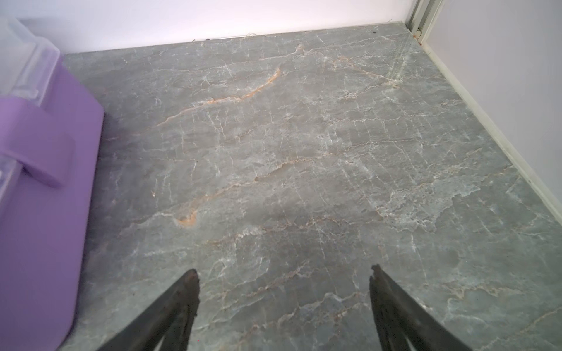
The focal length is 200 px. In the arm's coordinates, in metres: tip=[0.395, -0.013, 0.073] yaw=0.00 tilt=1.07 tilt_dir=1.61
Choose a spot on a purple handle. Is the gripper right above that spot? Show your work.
Purple handle: at (47, 144)
Spot straight below the gripper: (288, 294)
Error right in the picture ≈ -0.186 m
Error up in the picture ≈ 0.091 m
Picture right, in the arm's axes = (cos(yaw), sin(yaw)) = (cos(0.00), sin(0.00)) = (1.000, 0.000)
Picture up, in the arm's axes = (-sin(yaw), cos(yaw)) = (0.000, 1.000)
Move = error right × picture right + error up × picture up = -0.186 × (1.000, 0.000) + 0.091 × (0.000, 1.000) = (-0.186, 0.091) m
Target = tip + move = (0.395, -0.013) + (-0.186, 0.091) = (0.209, 0.078) m
Length of the move = √((-0.186)² + 0.091²) = 0.207 m
Lined up (within 0.02 m)? 0.207 ≥ 0.02, so no
